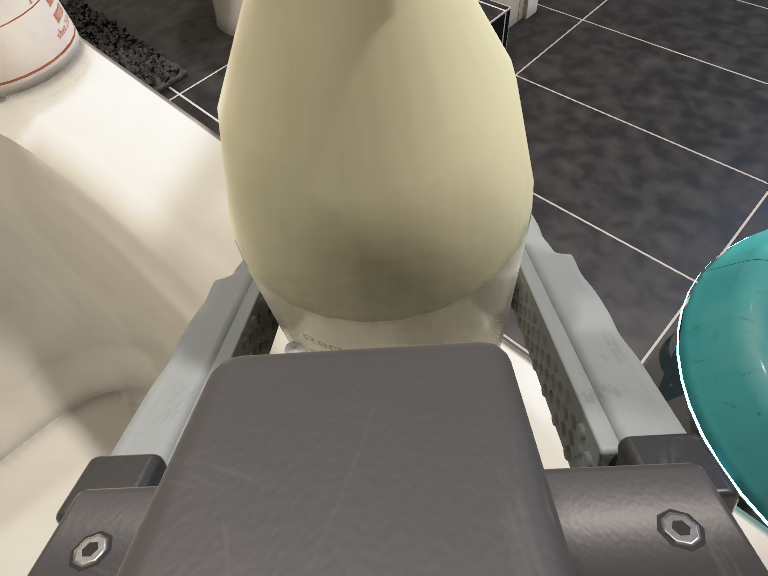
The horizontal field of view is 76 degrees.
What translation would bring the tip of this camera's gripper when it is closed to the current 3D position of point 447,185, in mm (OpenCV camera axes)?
(7, 2, -92)

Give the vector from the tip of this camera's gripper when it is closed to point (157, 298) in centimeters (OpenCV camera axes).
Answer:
(-15.9, 2.5, 17.2)

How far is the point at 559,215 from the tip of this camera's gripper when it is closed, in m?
0.88

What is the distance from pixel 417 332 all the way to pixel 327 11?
0.06m

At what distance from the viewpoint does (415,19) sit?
0.07 meters

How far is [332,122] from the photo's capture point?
0.228ft

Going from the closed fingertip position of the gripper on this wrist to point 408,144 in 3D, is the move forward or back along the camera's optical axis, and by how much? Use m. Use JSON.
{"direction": "back", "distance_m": 0.097}

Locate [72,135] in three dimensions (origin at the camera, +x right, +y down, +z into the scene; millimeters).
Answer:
(-199, -97, 316)

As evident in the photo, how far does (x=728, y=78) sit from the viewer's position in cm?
114.1

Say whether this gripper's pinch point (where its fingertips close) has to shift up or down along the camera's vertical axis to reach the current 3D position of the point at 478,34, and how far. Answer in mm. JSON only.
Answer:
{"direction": "up", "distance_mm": 20}

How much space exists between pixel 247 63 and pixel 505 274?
0.06 m

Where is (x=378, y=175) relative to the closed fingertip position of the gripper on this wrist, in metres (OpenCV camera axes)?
(-0.004, 0.002, -0.095)

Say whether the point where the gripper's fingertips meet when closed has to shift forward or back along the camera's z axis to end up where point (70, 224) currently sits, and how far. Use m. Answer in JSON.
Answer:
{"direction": "forward", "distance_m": 0.211}

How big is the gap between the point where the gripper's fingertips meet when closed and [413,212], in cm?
9.1

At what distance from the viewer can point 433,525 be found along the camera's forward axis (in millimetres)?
34

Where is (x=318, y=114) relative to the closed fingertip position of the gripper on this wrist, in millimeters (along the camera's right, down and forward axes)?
(-12, -6, -98)

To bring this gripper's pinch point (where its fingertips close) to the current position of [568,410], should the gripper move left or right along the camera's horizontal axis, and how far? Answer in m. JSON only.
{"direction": "right", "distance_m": 0.031}

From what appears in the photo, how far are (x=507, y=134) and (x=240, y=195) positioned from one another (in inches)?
1.83

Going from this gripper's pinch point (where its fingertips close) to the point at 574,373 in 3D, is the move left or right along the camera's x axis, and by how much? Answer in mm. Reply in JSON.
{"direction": "right", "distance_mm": 32}

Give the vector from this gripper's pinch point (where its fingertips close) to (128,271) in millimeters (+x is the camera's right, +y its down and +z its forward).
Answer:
(-185, 6, 184)
